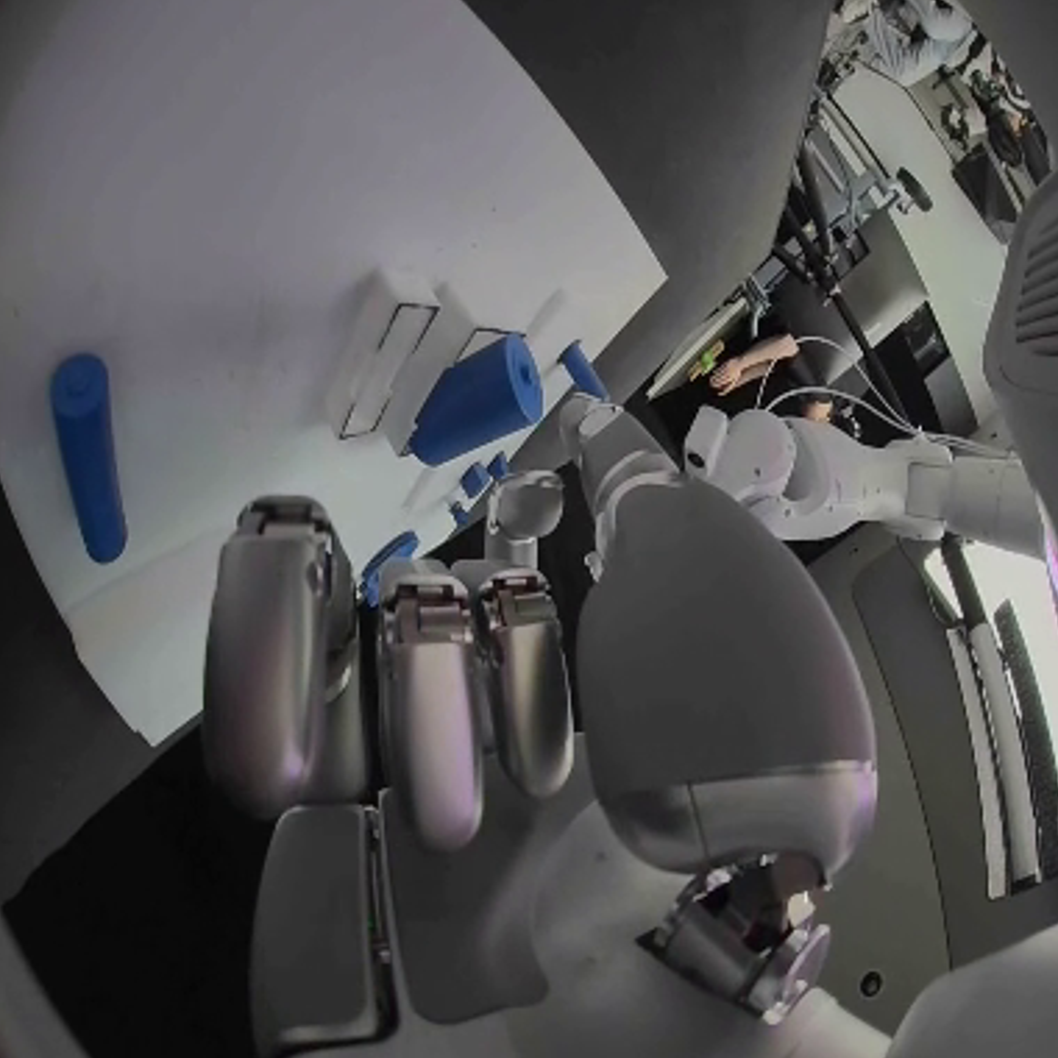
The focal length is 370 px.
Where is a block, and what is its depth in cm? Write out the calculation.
Pixel: (483, 393)
Edge pixels: (414, 424), (537, 371)
Size in the image = sqrt((537 - 414)^2 + (424 - 371)^2) = 134 px
Actual size: about 5.7 cm
Depth = focal length * actual size / size in the image = 370 * 5.7 / 134 = 15.7 cm
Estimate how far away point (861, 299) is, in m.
1.091
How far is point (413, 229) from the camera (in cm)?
9.6
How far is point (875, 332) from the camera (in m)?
1.102
